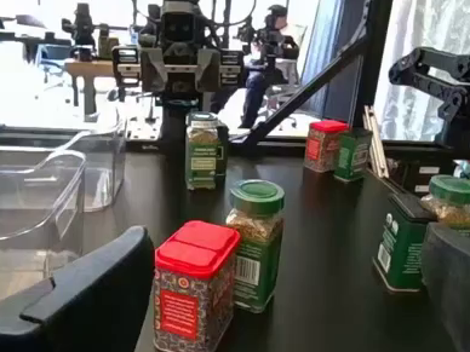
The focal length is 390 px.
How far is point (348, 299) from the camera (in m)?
0.366
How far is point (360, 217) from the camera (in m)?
0.517
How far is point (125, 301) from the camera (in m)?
0.084
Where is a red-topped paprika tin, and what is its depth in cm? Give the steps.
Location: (326, 130)
Edges: (308, 139), (337, 149)
Apparent size = √((337 - 308)² + (149 - 139)²) = 31 px
Physical size ≈ 5.3 cm
Depth = focal length × physical size / apparent size = 390 × 5.3 / 31 = 66.7 cm
